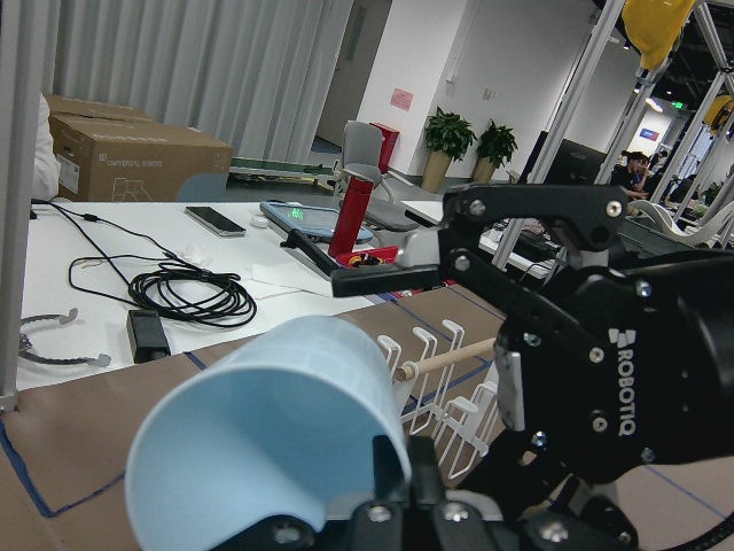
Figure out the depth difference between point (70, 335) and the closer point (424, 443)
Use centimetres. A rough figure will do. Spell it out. Sixty-four centimetres.
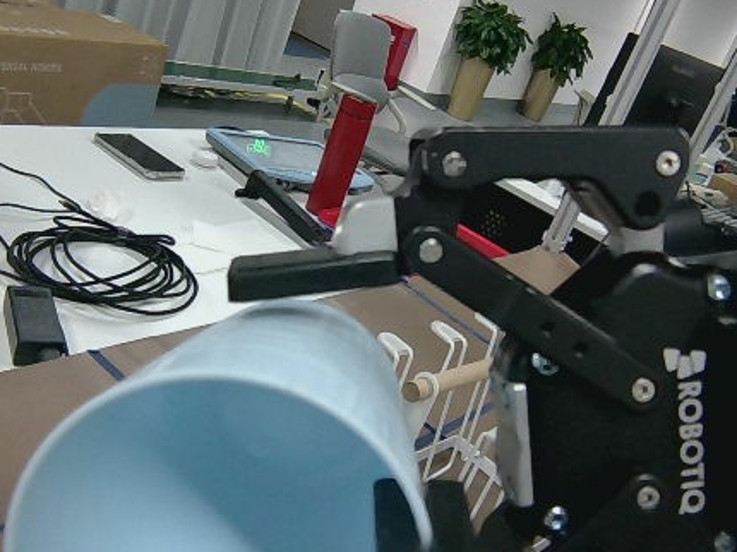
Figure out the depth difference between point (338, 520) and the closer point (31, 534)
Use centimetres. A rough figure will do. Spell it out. Five centimetres.
